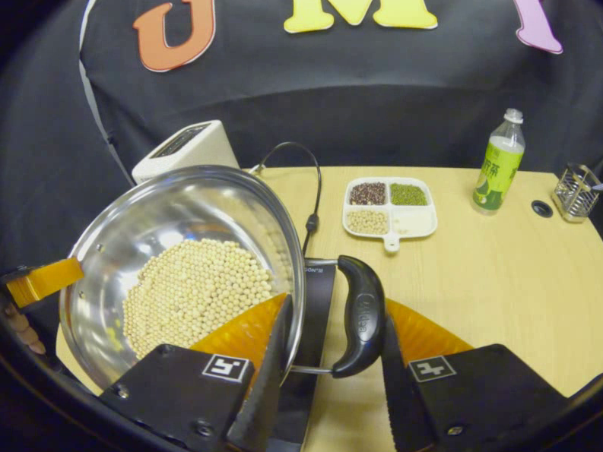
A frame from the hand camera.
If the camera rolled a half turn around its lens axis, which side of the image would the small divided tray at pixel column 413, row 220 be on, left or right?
left
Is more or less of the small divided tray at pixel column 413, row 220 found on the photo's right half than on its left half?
more
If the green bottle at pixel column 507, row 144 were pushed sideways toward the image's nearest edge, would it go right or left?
right
